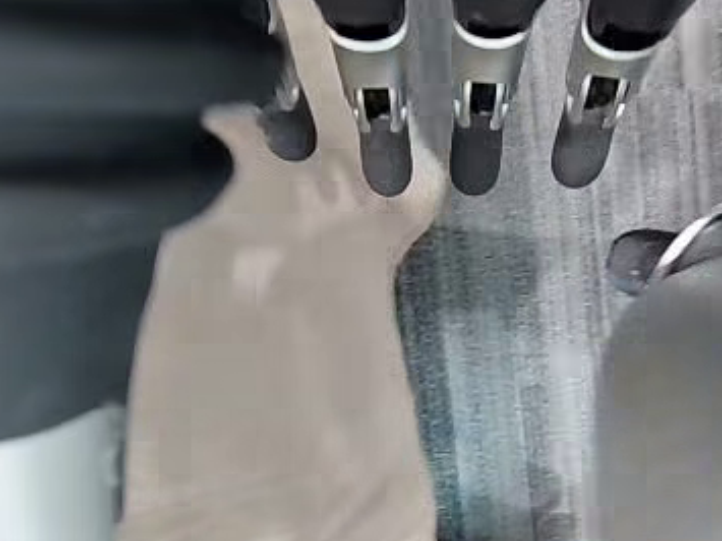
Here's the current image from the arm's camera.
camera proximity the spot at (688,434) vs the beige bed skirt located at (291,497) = spot at (688,434)
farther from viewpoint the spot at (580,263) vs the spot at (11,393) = spot at (580,263)
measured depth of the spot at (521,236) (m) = 0.59
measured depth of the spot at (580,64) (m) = 0.12
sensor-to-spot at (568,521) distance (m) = 0.57
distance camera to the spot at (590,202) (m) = 0.57
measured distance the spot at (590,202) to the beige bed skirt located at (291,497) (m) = 0.42
